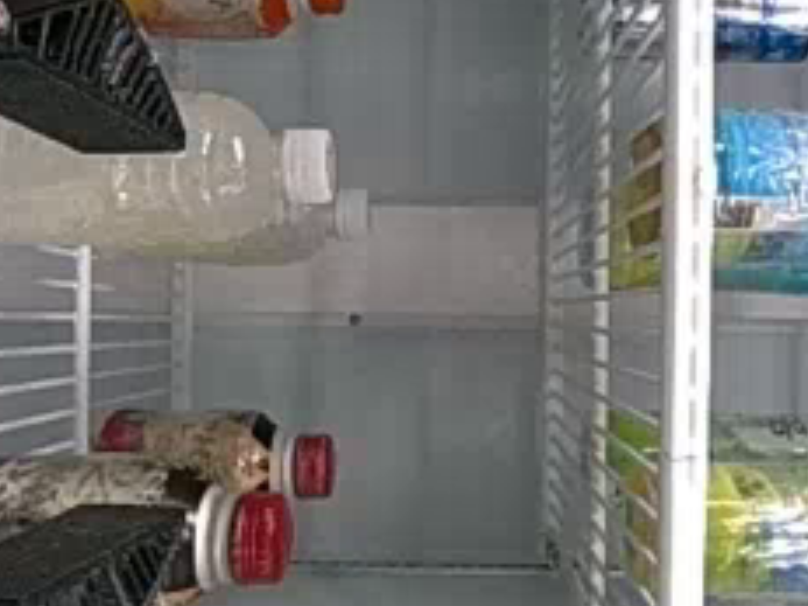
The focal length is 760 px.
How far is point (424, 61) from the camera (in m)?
0.594
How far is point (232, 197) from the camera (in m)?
0.299
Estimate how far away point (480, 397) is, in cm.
60.2
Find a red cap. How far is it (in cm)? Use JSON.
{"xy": [264, 513], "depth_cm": 30.7}
